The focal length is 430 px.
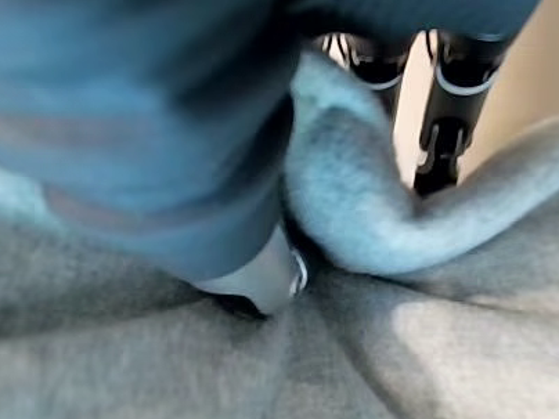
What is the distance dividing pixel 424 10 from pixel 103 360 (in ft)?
0.276

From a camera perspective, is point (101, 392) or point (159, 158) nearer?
point (159, 158)

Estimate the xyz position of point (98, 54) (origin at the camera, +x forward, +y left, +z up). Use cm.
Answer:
(4.7, 1.8, 1.6)

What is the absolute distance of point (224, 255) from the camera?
7.8cm

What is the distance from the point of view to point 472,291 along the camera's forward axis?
0.090m

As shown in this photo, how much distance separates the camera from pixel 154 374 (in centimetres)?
8.6

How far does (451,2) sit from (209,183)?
4.5cm

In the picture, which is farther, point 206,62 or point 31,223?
point 31,223

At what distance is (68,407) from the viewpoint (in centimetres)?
7.9

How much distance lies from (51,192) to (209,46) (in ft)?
0.132

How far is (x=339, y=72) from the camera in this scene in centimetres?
8.5

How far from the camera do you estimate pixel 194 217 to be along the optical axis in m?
0.070

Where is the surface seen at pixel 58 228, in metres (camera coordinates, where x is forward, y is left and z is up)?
(0.084, 0.042, -0.004)

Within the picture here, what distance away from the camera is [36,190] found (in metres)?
0.080

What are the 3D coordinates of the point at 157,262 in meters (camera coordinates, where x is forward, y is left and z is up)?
(0.080, 0.023, -0.010)

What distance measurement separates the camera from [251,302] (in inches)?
3.48

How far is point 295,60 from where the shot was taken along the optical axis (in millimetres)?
68

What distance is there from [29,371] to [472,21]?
9.7 cm

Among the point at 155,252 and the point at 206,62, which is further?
the point at 155,252

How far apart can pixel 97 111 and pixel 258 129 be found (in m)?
0.024
